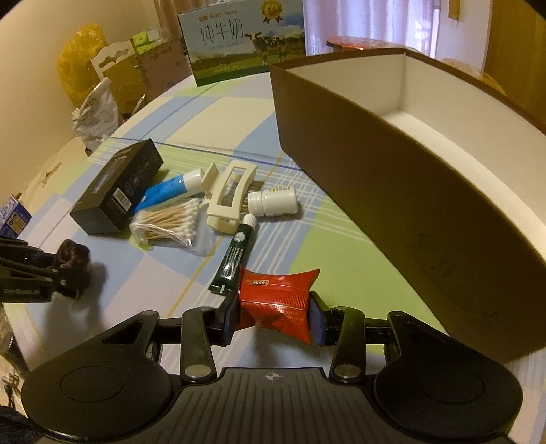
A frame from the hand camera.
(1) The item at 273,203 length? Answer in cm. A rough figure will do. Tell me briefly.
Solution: 5 centimetres end to end.
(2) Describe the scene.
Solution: A black gripper holds a shiny red packet above a table with a striped surface in pale blue and green. Several small items lie beyond it, including a dark tube, a dark box and some clear plastic packaging, with a large open box on the right. Another robotic gripper reaches in from the left, holding a small dark object.
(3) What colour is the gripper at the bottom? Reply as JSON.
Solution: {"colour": "black"}
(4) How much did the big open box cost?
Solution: I can't tell the box's price from the photo.
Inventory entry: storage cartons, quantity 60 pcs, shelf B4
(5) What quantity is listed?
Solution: The listed quantity is 60 pcs.
